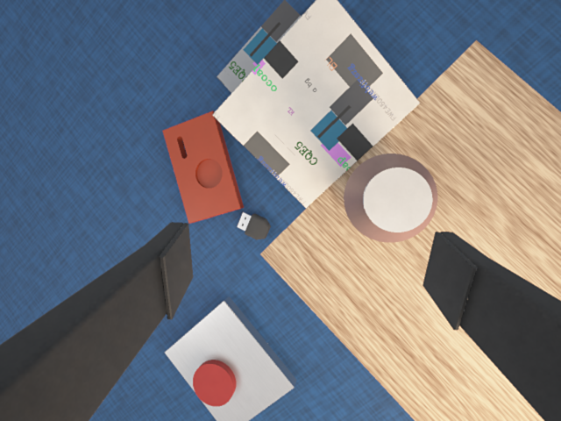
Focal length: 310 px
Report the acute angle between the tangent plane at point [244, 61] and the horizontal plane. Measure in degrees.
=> About 0 deg.
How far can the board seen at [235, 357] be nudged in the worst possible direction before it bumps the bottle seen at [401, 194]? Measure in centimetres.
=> About 13.3 centimeters.
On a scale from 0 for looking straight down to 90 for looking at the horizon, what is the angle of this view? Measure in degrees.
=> About 14 deg.
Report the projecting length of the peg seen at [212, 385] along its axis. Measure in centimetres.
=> About 0.7 centimeters.
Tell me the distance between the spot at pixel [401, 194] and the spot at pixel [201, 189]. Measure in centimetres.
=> About 18.4 centimeters.
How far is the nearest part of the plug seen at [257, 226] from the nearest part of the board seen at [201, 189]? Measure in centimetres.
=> About 0.4 centimeters.
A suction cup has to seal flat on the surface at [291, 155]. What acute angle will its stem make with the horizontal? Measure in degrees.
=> About 71 deg.
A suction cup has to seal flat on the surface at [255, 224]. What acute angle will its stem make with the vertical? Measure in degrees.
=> About 1 deg.
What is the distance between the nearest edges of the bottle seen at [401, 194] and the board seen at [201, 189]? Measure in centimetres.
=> About 9.0 centimeters.
